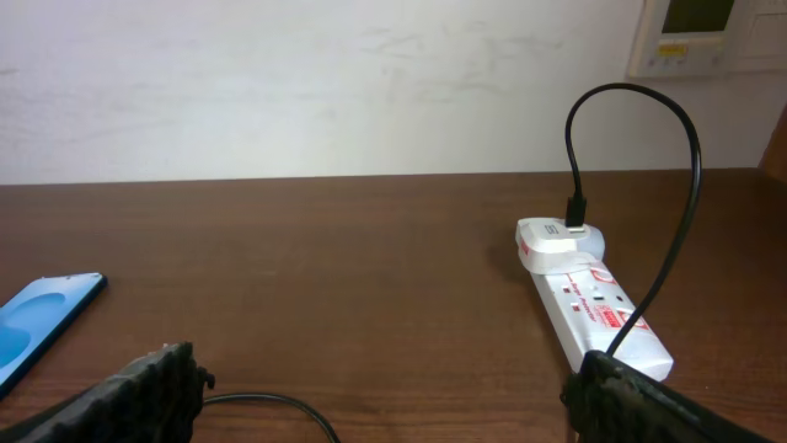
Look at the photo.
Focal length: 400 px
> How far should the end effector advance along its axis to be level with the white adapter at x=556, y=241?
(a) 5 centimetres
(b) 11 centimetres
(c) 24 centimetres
(c) 24 centimetres
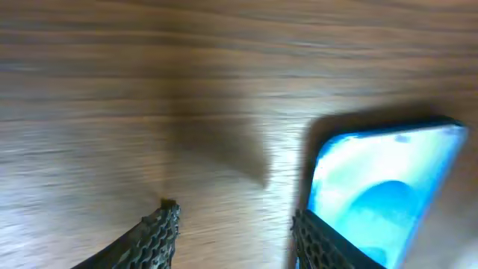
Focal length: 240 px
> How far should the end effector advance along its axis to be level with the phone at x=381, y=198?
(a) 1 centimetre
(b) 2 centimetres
(b) 2 centimetres
